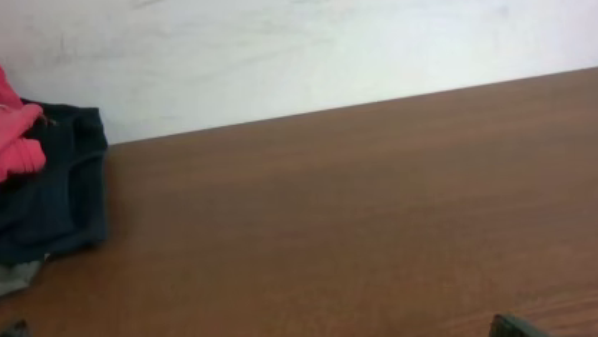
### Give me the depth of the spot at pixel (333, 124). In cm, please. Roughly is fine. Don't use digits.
sixty centimetres

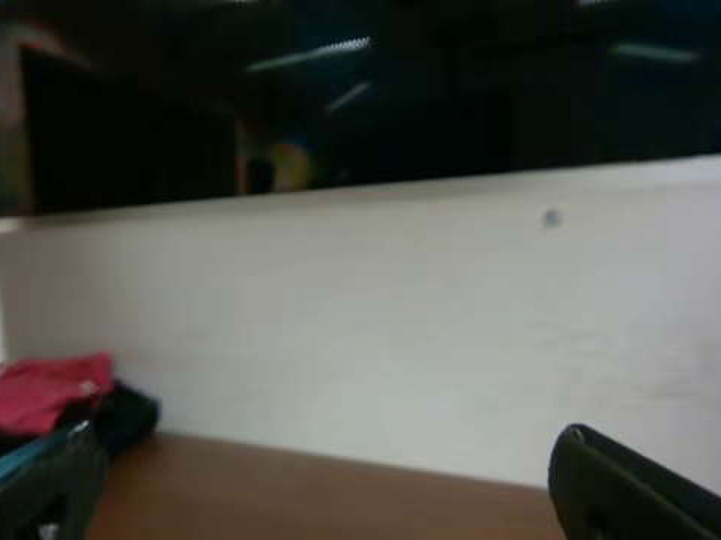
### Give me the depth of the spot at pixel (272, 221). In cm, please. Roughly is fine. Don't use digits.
seventy-one centimetres

